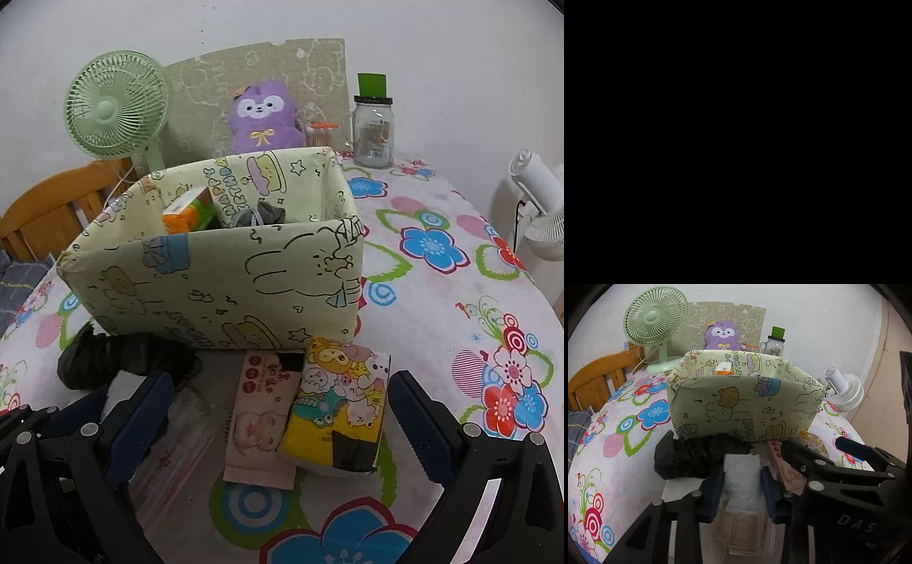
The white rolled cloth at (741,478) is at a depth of 10.6 centimetres.
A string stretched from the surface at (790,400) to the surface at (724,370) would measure 10.4 centimetres.
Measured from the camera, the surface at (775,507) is 6.7 centimetres away.
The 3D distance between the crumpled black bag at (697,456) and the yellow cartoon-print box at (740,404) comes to 6.9 centimetres.
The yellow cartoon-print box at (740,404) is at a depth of 13.3 centimetres.
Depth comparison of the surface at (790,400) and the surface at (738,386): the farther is the surface at (790,400).
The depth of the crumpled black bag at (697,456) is 12.9 centimetres.
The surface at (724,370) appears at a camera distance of 17.8 centimetres.
